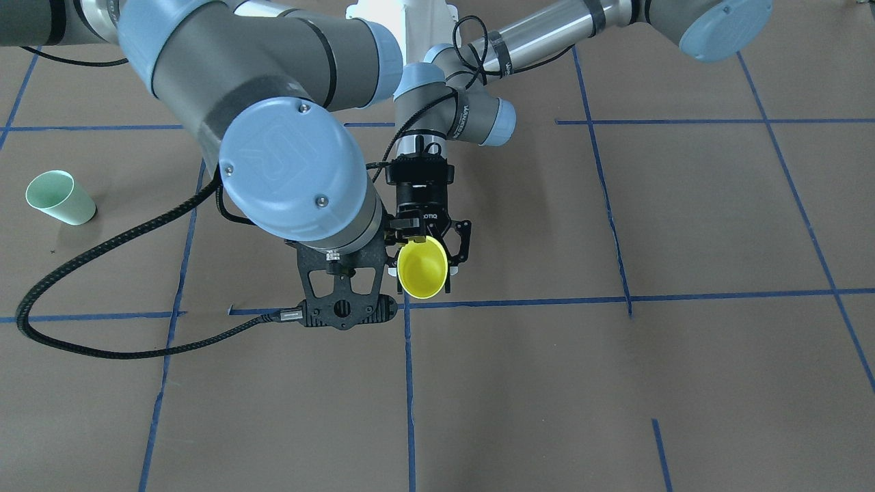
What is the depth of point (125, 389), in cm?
75.5
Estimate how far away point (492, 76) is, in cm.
80.7
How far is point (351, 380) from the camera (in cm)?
78.0
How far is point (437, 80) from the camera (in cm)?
67.9
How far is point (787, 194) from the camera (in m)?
0.968
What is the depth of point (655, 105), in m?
1.053
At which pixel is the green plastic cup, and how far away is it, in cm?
(57, 193), 84.2 cm
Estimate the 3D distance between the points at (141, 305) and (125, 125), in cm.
40.2
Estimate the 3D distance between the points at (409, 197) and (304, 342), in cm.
33.0
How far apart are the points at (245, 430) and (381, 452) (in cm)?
21.7
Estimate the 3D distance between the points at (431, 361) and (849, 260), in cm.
83.5
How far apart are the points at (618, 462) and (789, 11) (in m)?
1.205
